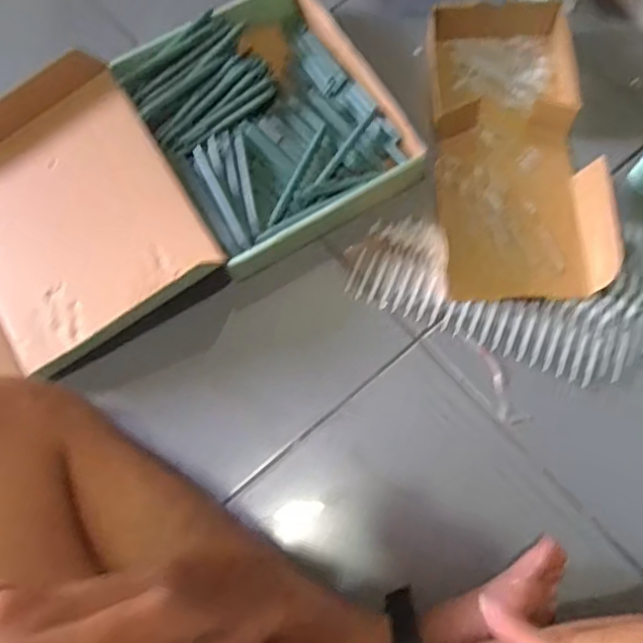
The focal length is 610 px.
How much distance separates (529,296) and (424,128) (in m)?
0.232

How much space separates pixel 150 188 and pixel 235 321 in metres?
0.172

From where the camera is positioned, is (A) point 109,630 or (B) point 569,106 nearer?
(A) point 109,630

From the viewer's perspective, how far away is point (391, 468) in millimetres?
616

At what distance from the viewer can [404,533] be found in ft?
1.939

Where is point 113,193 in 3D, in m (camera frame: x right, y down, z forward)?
(-0.231, -0.142, 0.677)

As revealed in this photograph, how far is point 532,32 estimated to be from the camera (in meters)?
0.750

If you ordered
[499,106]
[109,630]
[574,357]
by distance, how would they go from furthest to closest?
[499,106], [574,357], [109,630]

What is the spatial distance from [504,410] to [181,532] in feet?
1.135

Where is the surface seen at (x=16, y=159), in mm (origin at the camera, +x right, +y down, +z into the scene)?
(-355, -187, 709)

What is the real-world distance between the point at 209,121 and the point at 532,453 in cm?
51.2

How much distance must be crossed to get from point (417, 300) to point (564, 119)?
0.272 metres

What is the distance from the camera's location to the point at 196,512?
0.487 m

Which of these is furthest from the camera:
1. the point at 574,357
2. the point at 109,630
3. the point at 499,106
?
the point at 499,106

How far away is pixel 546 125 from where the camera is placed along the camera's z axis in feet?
2.351

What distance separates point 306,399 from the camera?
644mm

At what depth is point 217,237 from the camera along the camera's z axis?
0.660 metres

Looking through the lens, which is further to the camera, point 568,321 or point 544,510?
point 568,321

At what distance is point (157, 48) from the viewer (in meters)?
0.733

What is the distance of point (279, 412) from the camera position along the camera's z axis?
2.095 ft

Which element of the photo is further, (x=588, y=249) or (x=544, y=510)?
(x=588, y=249)

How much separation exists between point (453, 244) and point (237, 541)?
396 mm

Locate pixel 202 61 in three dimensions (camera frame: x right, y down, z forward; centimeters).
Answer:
(-14.3, -31.0, 73.6)
